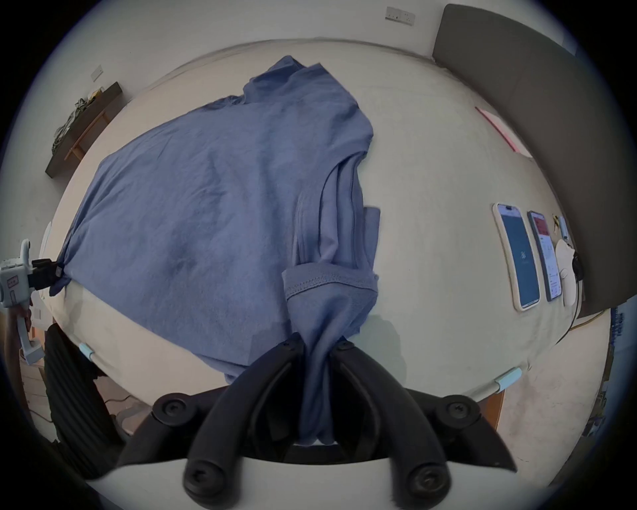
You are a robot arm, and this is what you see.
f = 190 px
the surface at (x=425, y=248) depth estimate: 0.17 metres.
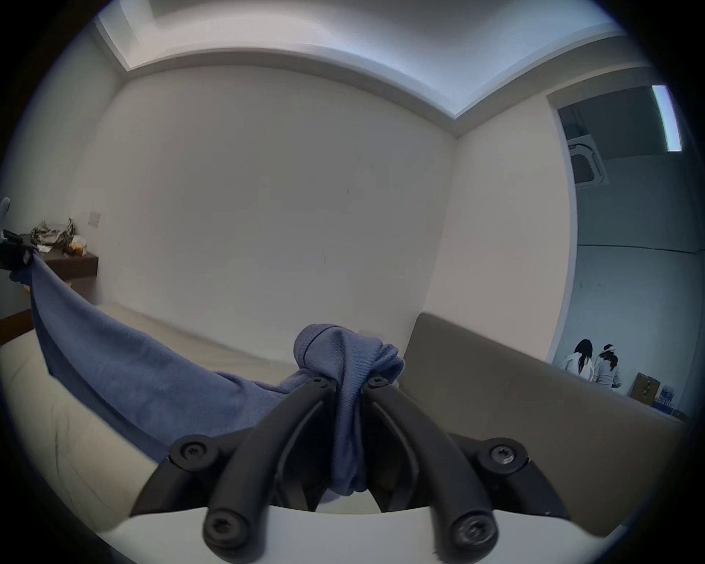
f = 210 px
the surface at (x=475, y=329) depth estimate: 0.84 metres.
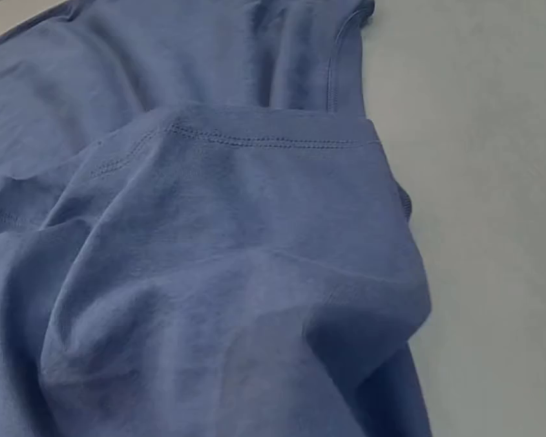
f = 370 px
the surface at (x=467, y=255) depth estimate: 0.12 metres.
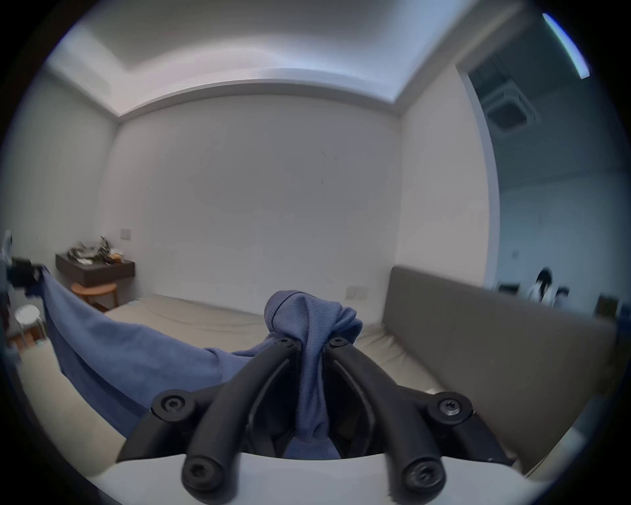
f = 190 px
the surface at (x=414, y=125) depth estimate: 1.15 metres.
